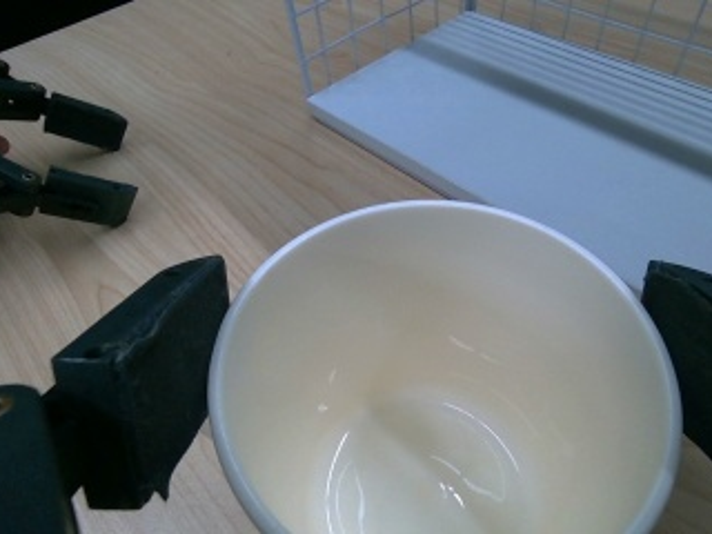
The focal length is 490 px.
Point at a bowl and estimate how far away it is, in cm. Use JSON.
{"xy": [443, 394], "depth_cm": 13.1}
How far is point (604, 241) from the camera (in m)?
0.20
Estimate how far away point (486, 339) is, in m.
0.12
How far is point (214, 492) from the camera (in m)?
0.17
